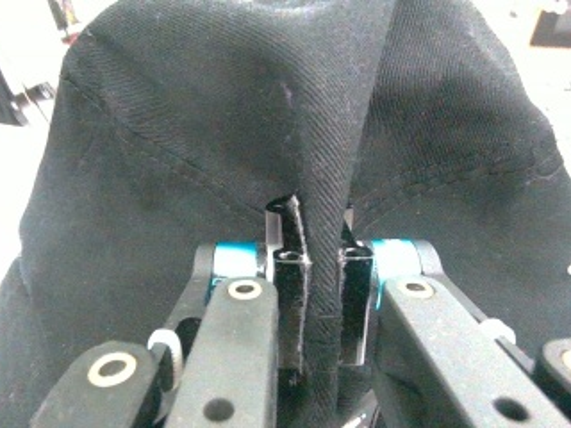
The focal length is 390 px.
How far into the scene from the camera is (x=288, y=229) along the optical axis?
9.3 cm

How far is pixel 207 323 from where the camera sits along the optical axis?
0.07 metres

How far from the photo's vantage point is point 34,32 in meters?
1.94

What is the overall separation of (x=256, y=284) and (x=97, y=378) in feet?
0.11

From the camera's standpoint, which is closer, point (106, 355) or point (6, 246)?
point (106, 355)

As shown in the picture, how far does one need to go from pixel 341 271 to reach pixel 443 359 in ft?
0.11

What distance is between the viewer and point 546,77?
2204mm

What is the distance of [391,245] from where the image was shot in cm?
9.4

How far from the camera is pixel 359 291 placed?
0.295ft

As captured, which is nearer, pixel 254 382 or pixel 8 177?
pixel 254 382

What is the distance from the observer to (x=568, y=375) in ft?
0.18

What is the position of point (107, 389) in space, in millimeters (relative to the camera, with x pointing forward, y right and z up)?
(52, -25, -24)

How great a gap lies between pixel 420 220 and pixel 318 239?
0.298 feet

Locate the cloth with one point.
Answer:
(316,134)

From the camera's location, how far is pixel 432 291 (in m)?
0.08

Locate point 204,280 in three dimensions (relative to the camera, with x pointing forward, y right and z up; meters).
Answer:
(0.083, -0.018, -0.014)

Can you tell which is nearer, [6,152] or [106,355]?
[106,355]
